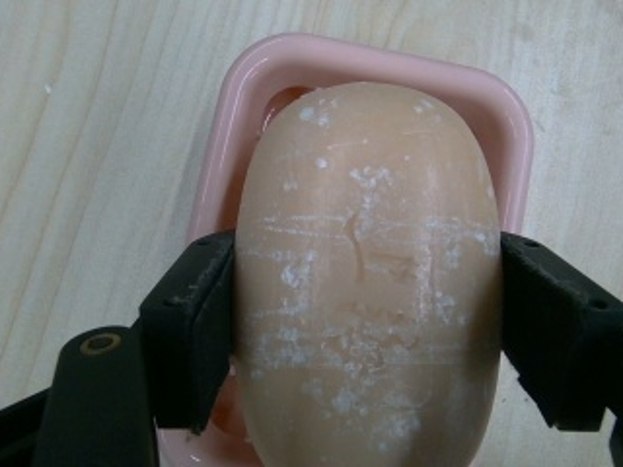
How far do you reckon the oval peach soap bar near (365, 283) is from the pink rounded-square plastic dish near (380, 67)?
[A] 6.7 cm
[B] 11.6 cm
[A] 6.7 cm

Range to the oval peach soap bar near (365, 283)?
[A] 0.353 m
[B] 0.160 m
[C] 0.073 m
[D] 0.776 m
[C] 0.073 m

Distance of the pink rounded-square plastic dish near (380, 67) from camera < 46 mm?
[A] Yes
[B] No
[B] No

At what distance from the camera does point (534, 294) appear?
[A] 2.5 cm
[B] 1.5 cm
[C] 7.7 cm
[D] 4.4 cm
[C] 7.7 cm

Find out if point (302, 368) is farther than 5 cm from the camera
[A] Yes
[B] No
[A] Yes

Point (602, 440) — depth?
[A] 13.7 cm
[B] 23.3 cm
[A] 13.7 cm

